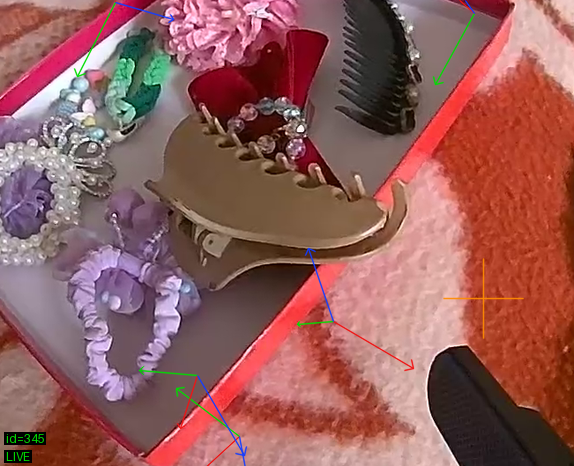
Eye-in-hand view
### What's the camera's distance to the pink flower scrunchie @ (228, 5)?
I'd estimate 27.9 cm.

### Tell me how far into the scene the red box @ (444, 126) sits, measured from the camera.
That's 24.4 cm.

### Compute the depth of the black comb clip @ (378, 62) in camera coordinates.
The depth is 26.1 cm.

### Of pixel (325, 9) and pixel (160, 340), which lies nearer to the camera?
Pixel (160, 340) is the nearer one.

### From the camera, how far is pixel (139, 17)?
Maybe 32.0 cm.

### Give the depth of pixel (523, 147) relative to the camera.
It's 25.1 cm away.

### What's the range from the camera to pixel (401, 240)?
That's 22.9 cm.

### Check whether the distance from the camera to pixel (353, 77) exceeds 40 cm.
no

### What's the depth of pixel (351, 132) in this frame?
Around 26.2 cm.

